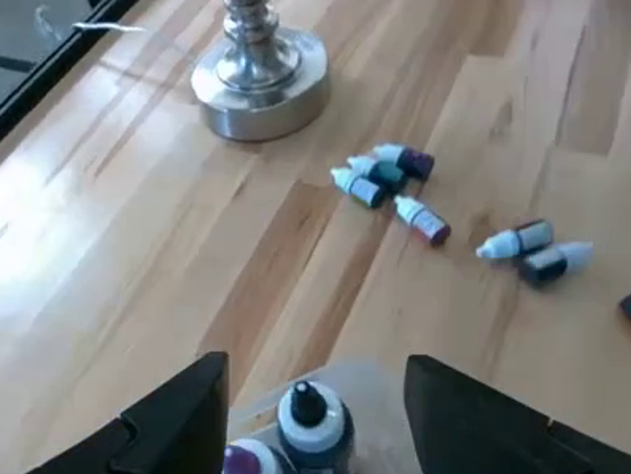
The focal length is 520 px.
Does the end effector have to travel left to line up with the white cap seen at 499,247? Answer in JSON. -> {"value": false}
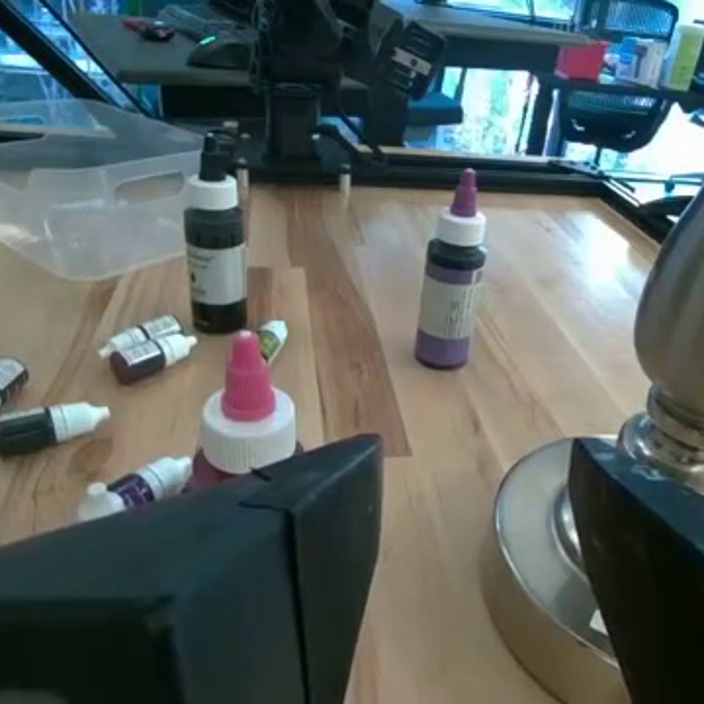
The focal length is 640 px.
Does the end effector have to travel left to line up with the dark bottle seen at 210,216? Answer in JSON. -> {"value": true}
